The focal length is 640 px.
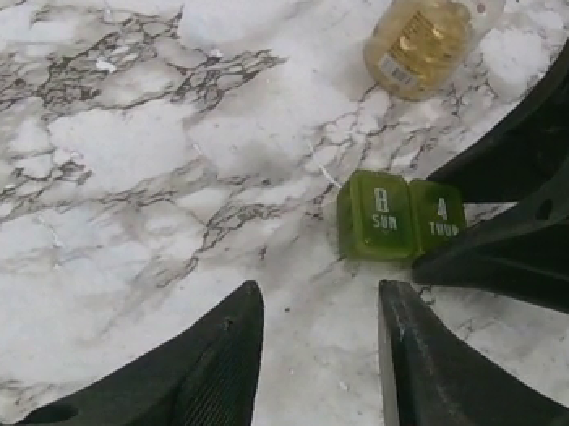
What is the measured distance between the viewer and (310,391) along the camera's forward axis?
260 millimetres

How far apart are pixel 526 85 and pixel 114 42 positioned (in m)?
0.255

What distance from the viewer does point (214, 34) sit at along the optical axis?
0.329 meters

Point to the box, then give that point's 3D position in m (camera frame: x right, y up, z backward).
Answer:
[396,221], at (0.050, -0.004, -0.282)

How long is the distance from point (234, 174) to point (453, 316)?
0.407ft

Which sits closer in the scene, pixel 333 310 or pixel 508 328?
pixel 333 310

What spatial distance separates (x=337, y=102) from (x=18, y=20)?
154 millimetres

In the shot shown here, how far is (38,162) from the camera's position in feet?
0.875

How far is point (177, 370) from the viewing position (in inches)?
3.68

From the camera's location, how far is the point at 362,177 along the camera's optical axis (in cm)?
28.6

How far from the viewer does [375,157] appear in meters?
0.328

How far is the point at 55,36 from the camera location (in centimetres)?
29.6

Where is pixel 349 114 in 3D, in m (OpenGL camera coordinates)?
(0.035, 0.052, -0.336)

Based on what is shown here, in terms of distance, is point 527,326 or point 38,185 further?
point 527,326

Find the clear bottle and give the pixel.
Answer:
(443, 12)

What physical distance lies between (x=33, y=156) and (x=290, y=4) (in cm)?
16.8

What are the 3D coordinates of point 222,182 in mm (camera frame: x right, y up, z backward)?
(-27, 14, -291)

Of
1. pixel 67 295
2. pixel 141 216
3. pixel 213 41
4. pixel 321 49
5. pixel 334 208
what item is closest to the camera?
pixel 67 295

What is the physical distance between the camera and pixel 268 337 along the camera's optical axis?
265 mm
